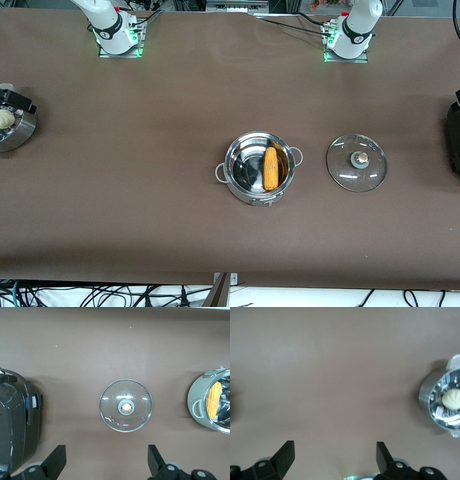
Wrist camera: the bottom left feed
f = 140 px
I need to center on the cooker near (16, 430). Shift left or right? Reply in plain English.
Answer: Looks like left.
How much more forward travel do the fingers need to be level with the lid near (126, 406) (cm)? No need to be exact. Reply in plain English.
Answer: About 44 cm.
Which way is the lid near (126, 406) from the fingertips, left or right, and how far (cm)? No need to be exact. Reply in plain English.
Answer: Maybe 5 cm to the right.
How far must you still advance to be level with the cooker near (16, 430) (cm)? No need to be exact. Reply in plain English.
Answer: 28 cm ahead.
